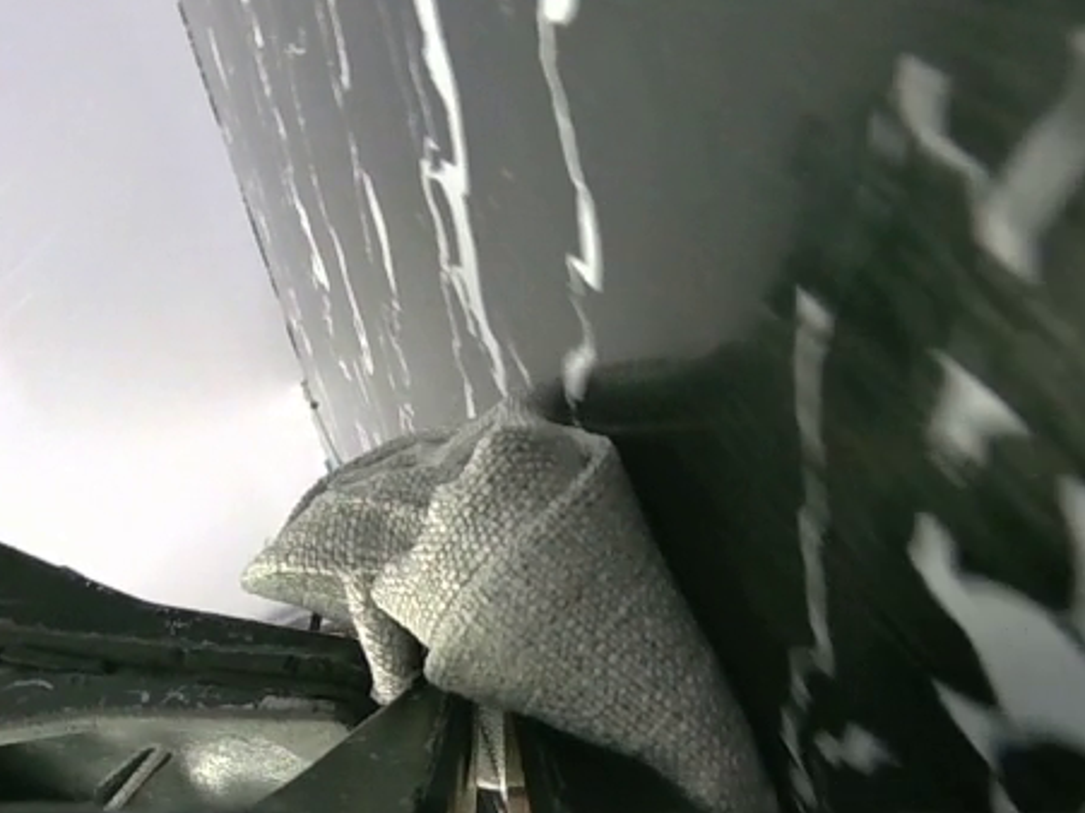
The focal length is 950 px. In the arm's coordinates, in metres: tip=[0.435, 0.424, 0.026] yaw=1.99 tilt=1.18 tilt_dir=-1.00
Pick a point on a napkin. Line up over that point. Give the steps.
Napkin: at (537, 573)
Spot straight below the gripper: (486, 645)
Error right in the image ~ 0.019 m
Error up in the image ~ 0.055 m
Image right, in the arm's axes = (cos(yaw), sin(yaw)) = (cos(1.99), sin(1.99)) = (-0.407, 0.913)
Image up, in the arm's axes = (-sin(yaw), cos(yaw)) = (-0.913, -0.407)
Move = error right * image right + error up * image up = 0.019 * (-0.407, 0.913) + 0.055 * (-0.913, -0.407) = (-0.058, -0.005) m
Goal = tip + move = (0.435, 0.424) + (-0.058, -0.005) = (0.377, 0.419) m
Length of the move = sqrt((-0.058)**2 + (-0.005)**2) = 0.058 m
Lined up before moving (within 0.02 m)? 0.058 >= 0.02, so no
